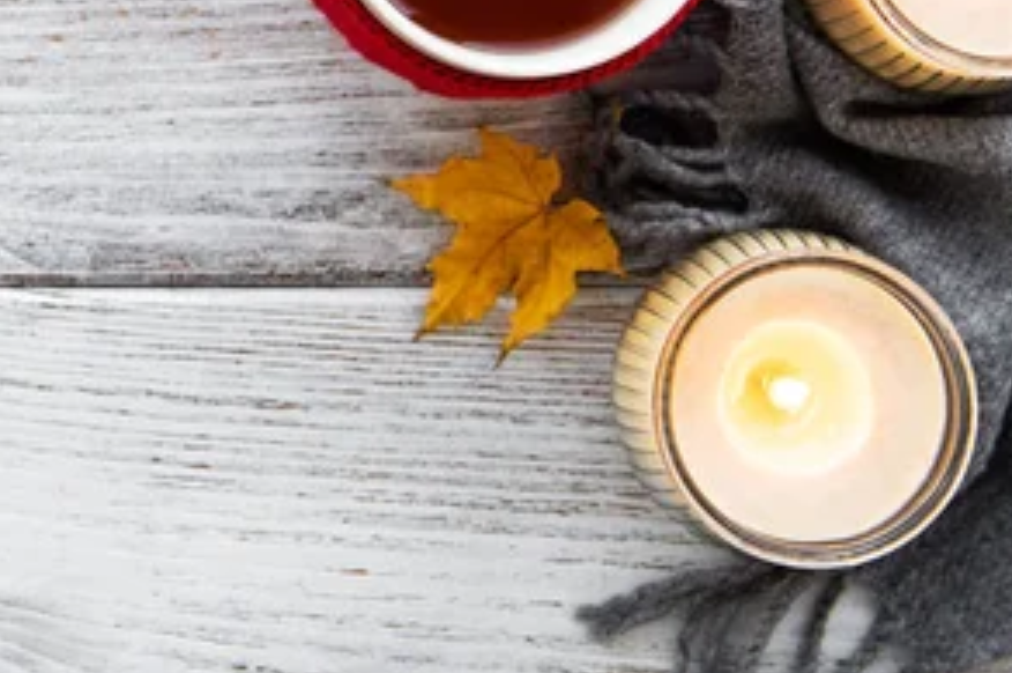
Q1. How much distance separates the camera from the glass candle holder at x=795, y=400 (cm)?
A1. 51.7 cm

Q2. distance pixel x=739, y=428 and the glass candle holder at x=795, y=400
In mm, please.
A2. 14 mm

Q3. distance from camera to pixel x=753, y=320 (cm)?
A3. 52.6 cm

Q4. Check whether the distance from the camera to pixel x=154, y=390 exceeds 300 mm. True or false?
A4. True

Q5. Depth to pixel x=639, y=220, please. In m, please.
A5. 0.538 m

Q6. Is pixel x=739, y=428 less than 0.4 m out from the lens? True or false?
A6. False

